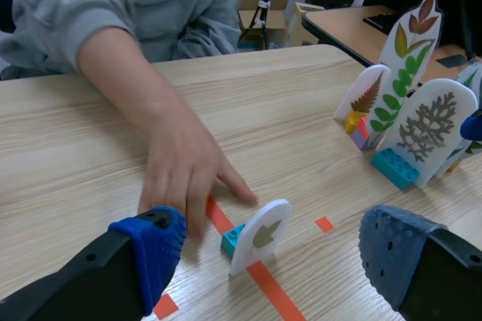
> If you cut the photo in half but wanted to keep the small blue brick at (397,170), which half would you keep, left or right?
Right
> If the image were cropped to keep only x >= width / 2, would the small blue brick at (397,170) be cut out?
No
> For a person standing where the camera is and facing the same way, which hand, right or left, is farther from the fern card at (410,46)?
Left
